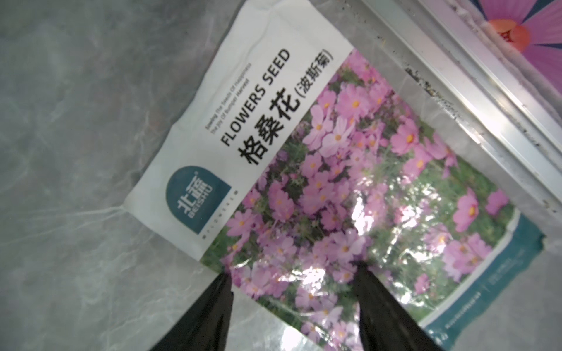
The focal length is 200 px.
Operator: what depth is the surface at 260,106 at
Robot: 3.2in
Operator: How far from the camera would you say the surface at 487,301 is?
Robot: 3.8in
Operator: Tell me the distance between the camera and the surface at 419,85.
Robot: 3.1in
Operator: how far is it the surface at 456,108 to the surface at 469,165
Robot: 0.9in
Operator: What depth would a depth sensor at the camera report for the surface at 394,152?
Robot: 3.2in
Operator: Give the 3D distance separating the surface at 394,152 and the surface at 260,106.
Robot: 2.3in
